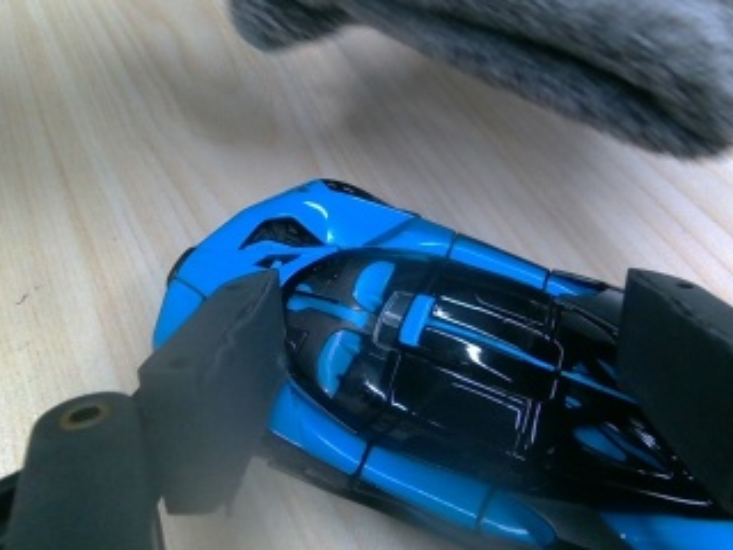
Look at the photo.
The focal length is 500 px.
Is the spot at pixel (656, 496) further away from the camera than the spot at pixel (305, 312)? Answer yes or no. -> No.
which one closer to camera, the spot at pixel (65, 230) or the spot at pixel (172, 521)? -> The spot at pixel (172, 521).
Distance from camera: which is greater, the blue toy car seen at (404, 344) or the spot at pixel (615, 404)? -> The blue toy car seen at (404, 344).
